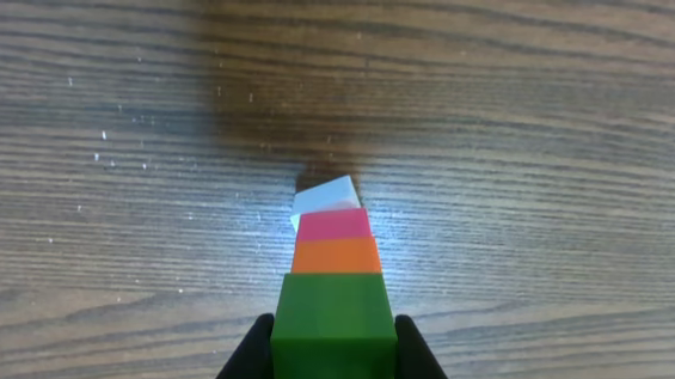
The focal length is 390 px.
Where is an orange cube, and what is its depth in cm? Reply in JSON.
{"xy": [335, 254], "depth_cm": 11.6}
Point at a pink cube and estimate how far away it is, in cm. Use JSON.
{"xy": [332, 224], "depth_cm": 13.6}
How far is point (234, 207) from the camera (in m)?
0.177
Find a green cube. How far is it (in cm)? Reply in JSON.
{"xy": [332, 307], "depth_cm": 9.1}
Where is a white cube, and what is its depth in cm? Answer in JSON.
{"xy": [325, 195], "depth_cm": 16.5}
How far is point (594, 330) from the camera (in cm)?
20.7
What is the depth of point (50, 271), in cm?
19.0
